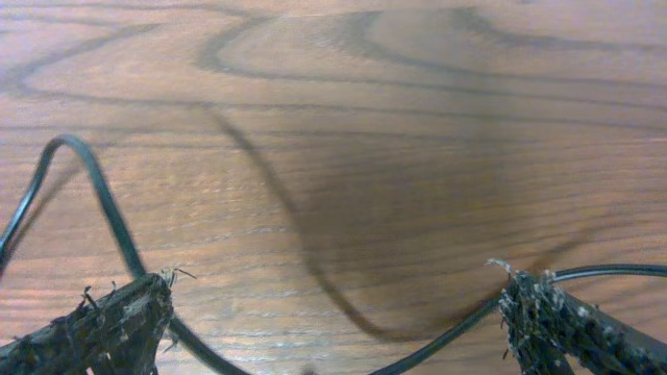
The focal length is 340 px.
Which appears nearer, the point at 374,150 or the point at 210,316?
the point at 210,316

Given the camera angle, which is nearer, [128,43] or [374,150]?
[374,150]

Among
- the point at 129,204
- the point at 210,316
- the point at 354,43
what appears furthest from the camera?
the point at 354,43

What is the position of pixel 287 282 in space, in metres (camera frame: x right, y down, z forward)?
(-0.023, 0.050, 0.176)

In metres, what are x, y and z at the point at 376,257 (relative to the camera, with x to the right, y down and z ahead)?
(0.024, 0.038, 0.177)

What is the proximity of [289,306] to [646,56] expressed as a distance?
0.256 metres

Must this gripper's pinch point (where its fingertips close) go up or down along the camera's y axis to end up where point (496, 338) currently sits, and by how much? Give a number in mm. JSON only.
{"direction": "down", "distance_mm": 39}

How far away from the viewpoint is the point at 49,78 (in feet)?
0.747

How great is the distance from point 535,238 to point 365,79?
131mm

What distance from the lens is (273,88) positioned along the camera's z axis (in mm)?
213

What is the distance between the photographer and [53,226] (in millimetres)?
195

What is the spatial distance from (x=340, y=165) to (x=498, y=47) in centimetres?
12.7

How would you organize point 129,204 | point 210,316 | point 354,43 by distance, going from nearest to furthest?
point 210,316 < point 129,204 < point 354,43

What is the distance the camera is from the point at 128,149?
0.207 m

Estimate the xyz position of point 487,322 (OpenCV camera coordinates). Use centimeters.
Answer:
(7.7, 6.7, 16.4)

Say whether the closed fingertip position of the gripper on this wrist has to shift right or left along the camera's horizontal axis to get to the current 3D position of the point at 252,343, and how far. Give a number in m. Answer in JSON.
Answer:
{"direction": "left", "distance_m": 0.039}

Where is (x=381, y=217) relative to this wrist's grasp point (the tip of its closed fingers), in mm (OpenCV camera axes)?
(28, -18, 89)

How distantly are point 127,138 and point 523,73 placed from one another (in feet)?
0.812

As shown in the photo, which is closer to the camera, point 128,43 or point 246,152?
point 246,152

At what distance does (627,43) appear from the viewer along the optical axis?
0.206 meters

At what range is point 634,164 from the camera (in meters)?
0.183

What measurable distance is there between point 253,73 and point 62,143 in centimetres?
12.9

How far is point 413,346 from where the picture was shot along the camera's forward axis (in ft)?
0.535

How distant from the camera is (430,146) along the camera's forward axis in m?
0.194

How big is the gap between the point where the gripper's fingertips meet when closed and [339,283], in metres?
0.081

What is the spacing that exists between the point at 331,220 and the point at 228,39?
144mm

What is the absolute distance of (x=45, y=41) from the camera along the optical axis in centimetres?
23.8
